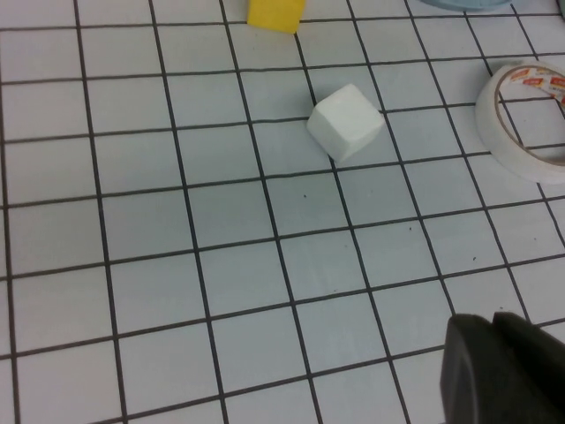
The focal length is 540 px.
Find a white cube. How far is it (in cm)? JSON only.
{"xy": [346, 122], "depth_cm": 35.5}
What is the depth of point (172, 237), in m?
0.329
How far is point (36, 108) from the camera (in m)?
0.347
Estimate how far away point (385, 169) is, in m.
0.384
